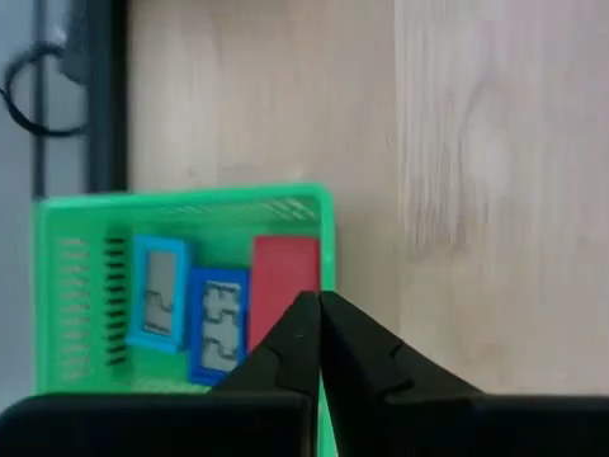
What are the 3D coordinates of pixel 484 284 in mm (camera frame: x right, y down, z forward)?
(75, 24, 179)

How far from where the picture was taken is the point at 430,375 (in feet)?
0.211

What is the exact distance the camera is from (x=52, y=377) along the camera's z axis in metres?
0.188

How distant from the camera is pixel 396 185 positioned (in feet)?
0.623

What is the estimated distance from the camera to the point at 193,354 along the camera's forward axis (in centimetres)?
20.4

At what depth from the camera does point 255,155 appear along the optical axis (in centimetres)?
21.2

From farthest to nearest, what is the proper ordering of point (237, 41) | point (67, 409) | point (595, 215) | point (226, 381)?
1. point (237, 41)
2. point (595, 215)
3. point (226, 381)
4. point (67, 409)

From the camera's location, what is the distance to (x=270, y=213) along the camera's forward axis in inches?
7.26

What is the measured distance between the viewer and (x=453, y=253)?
18.2cm

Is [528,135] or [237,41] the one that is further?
[237,41]

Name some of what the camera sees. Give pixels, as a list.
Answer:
- green tray [184, 216]

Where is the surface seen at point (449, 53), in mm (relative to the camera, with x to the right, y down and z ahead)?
(63, -76, 183)

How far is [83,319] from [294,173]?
132mm

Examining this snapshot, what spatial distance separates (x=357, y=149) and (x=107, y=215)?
0.419 feet

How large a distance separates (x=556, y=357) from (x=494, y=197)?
6.9 centimetres

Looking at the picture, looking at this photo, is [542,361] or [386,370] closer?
[386,370]

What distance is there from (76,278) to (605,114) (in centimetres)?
24.4

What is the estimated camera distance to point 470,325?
0.591 ft
